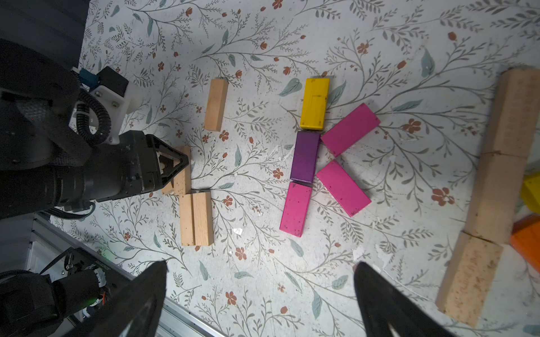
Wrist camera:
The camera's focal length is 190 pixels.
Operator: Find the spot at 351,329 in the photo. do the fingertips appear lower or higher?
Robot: The fingertips are higher in the photo.
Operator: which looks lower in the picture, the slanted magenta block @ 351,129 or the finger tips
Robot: The finger tips are lower in the picture.
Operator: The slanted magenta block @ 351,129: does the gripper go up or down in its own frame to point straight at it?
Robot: Move up.
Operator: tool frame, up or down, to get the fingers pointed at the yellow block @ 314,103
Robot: Go up.
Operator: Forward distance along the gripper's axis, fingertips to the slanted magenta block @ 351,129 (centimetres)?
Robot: 15.5 centimetres more.
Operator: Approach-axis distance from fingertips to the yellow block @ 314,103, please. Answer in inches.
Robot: About 7.3 inches.
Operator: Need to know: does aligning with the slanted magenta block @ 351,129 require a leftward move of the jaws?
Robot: No
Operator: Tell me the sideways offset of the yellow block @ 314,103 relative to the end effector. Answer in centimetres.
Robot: Maybe 6.5 centimetres right.
